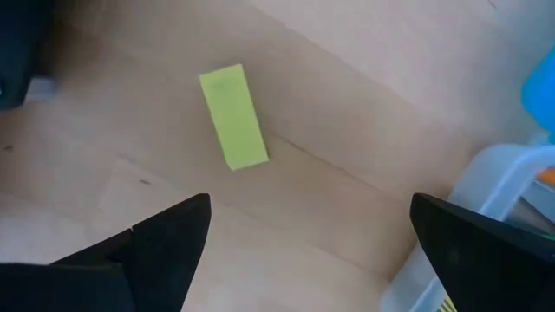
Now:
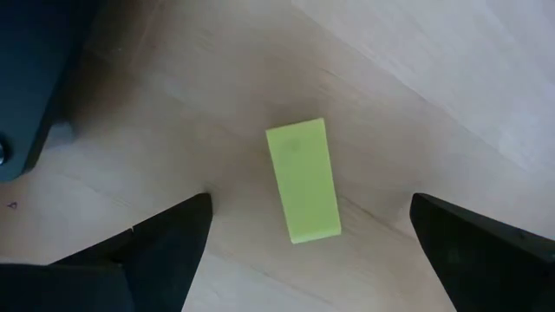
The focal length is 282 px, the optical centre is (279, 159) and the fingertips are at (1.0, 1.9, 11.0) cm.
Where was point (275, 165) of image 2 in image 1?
[209, 104]
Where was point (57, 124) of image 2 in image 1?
[38, 77]
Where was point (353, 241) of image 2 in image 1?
[280, 167]
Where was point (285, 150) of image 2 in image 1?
[215, 91]
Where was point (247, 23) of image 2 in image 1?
out of view
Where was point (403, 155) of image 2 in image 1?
[312, 94]
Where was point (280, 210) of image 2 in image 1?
[218, 141]
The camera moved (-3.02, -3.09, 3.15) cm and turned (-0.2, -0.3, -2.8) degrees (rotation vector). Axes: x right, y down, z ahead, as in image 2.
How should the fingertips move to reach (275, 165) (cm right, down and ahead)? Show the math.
Same point in image 1: (209, 104)
Lens distortion: small
Corrected for the turn = (209, 104) rotated by (0.2, 0.3, 2.8) degrees = (213, 100)
Shift in y = 100 - 165 = -65 px
Pixels from centre = 100 - 159 = -59 px
Depth = (focal length × move down - pixels from centre × move ahead) / shift = (282 × (-3.09) - (-59) × 3.15) / (-65) = (-871.38 - (-185.85)) / (-65) = -685.53 / (-65) = 10.5 cm
Right of the camera = (x - centre x) × depth / focal length = (275 - 279) × 10.5 / 282 = -0.1 cm
Down from the camera = (y - centre y) × depth / focal length = (165 - 159) × 10.5 / 282 = 0.2 cm
Offset = (right, down, depth) - fingertips = (-0.1, 0.2, 10.5) - (1.0, 1.9, 11.0) = (-1.1, -1.7, -0.5) cm
Between the fingers? maybe
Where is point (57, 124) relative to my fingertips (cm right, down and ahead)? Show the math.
Same point in image 1: (38, 77)
Lens distortion: small
Corrected for the turn = (38, 77) rotated by (0.2, 0.3, 2.8) degrees = (45, 65)
Shift in y = 65 - 124 = -59 px
Pixels from centre = 65 - 159 = -94 px
Depth = (focal length × move down - pixels from centre × move ahead) / shift = (282 × (-3.09) - (-94) × 3.15) / (-59) = (-871.38 - (-296.1)) / (-59) = -575.28 / (-59) = 9.8 cm
Right of the camera = (x - centre x) × depth / focal length = (57 - 279) × 9.8 / 282 = -7.7 cm
Down from the camera = (y - centre y) × depth / focal length = (124 - 159) × 9.8 / 282 = -1.2 cm
Offset = (right, down, depth) - fingertips = (-7.7, -1.2, 9.8) - (1.0, 1.9, 11.0) = (-8.7, -3.1, -1.2) cm
Between the fingers? no
